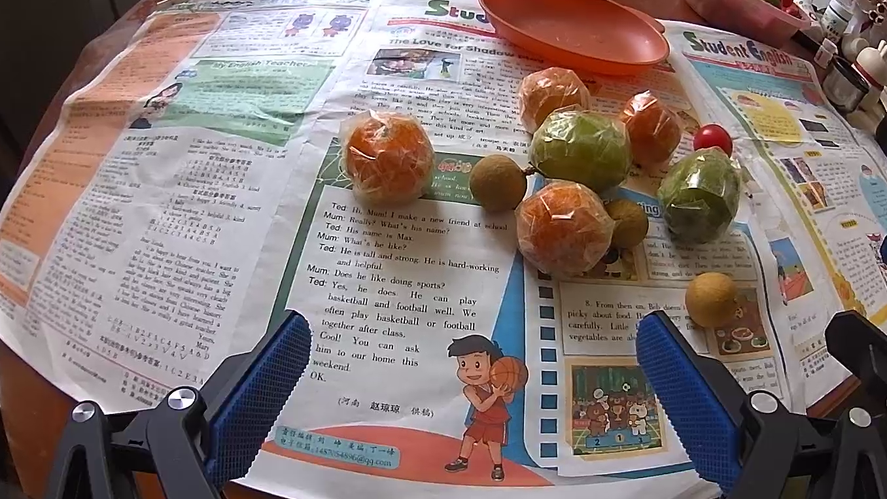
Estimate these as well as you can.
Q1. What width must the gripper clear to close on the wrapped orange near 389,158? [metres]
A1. 0.043 metres

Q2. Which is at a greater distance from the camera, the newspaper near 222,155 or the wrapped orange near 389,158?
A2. the newspaper

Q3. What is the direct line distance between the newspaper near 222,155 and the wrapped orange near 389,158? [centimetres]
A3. 10.9 centimetres

